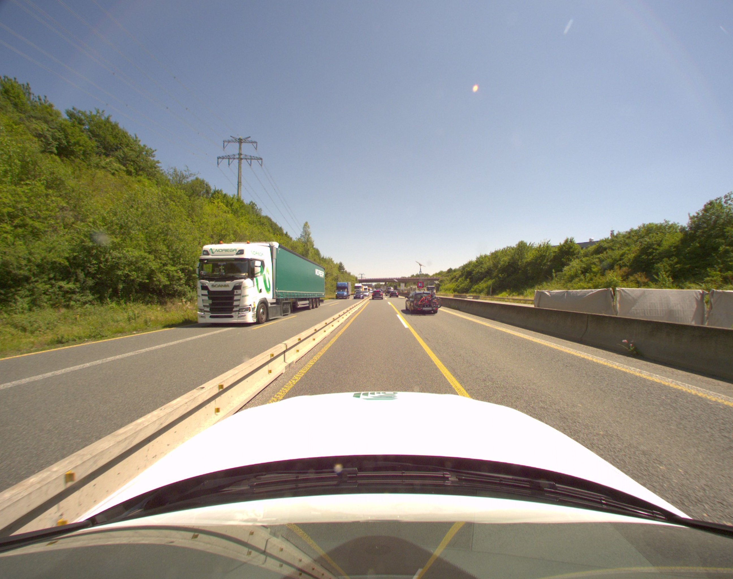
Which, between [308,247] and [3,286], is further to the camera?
[308,247]

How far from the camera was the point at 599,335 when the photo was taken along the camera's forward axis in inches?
291

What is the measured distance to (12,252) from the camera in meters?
9.30

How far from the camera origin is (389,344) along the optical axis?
771 centimetres

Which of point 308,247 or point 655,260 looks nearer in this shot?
point 655,260

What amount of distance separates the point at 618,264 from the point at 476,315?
35.0m

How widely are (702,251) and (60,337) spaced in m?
47.9

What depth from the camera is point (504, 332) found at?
962 centimetres

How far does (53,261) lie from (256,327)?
8.38 metres

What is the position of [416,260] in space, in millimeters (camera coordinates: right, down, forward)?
(7840, -4704, 48472)

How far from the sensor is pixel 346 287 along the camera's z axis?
169 feet

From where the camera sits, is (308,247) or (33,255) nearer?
(33,255)

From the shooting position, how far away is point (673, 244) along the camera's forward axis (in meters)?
30.8

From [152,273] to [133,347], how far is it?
9.51 metres

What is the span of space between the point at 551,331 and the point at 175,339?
12588 mm

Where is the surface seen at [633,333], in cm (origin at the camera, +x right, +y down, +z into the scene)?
(622, 108, 653)

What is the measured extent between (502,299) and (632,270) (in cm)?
2229

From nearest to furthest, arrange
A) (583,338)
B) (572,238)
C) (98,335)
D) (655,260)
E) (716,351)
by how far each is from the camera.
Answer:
(716,351) < (583,338) < (98,335) < (655,260) < (572,238)

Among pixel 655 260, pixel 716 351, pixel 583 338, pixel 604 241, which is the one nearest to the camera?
pixel 716 351

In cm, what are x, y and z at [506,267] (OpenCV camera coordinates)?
(3360, -497, 6824)

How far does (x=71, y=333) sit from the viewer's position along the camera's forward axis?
8.86 meters

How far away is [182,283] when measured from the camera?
52.5 ft

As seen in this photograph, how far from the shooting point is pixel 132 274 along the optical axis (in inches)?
538
